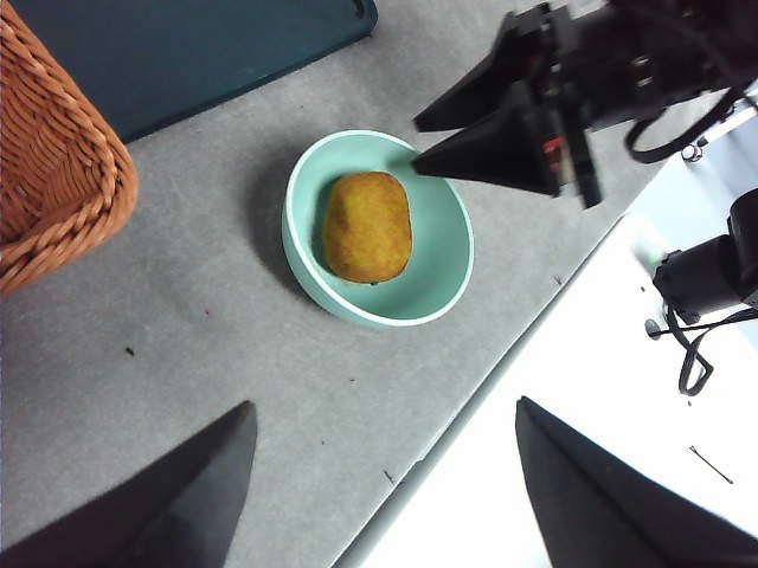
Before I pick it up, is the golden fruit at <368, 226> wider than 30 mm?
yes
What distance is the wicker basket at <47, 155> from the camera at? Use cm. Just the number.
25.0
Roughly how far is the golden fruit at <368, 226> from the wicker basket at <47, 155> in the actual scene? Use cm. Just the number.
16.2
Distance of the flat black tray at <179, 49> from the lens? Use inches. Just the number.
13.3
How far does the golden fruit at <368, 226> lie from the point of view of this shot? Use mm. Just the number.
316
